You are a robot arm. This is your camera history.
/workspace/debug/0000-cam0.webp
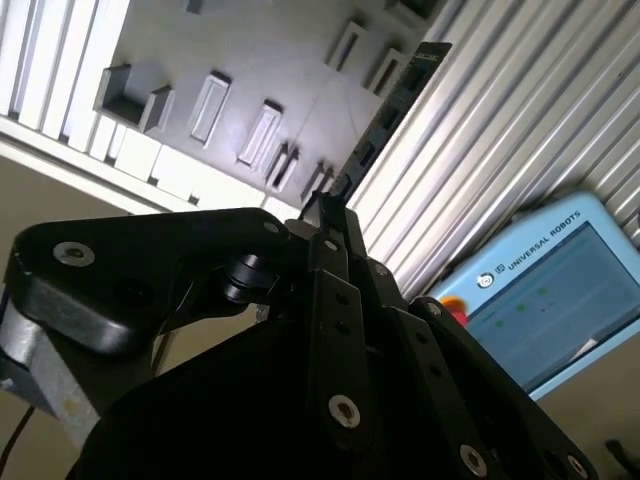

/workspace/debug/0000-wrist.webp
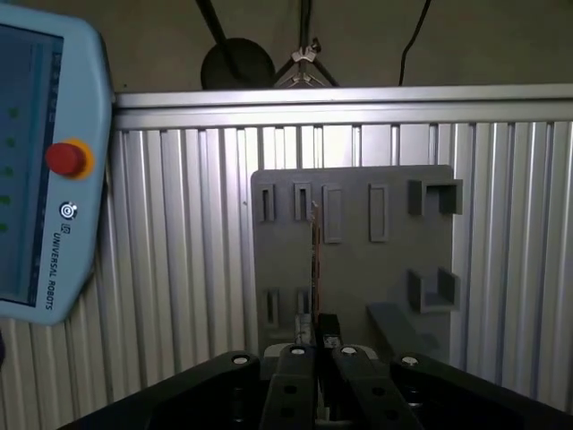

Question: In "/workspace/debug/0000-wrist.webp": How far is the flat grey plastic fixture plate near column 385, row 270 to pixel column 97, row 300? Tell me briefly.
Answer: The distance is about 31.3 cm.

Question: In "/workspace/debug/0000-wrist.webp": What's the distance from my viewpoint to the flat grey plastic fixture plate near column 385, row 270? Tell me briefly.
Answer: Maybe 37.0 cm.

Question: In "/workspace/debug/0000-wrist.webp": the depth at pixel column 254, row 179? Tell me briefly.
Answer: Roughly 36.0 cm.

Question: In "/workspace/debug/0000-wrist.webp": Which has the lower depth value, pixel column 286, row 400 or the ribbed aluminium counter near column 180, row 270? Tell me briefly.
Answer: That would be pixel column 286, row 400.

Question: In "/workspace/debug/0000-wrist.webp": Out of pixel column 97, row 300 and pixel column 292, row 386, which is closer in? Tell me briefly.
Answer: Pixel column 292, row 386 is nearer.

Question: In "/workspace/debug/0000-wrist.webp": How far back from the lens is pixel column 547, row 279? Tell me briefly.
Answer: The depth is 37.6 cm.

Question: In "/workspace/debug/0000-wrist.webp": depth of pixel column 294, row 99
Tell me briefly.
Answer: 35.7 cm, roughly.

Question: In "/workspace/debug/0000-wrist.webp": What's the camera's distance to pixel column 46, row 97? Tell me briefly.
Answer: Depth: 32.0 cm.

